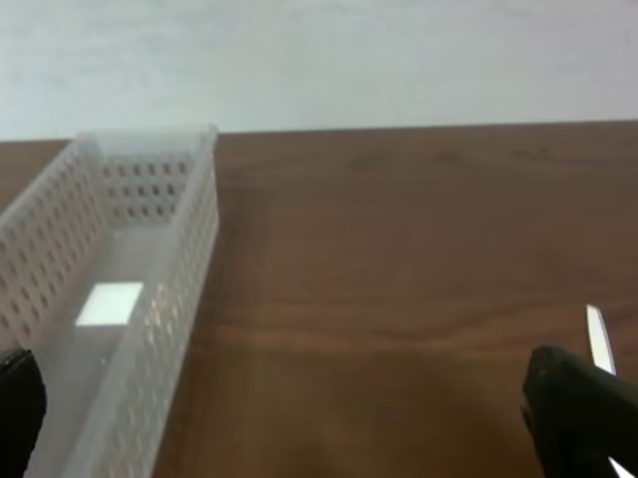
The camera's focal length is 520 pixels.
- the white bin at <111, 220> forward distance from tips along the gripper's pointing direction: 0.327 meters
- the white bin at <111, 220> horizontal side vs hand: left
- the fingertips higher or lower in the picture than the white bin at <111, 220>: lower
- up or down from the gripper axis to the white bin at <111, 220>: down
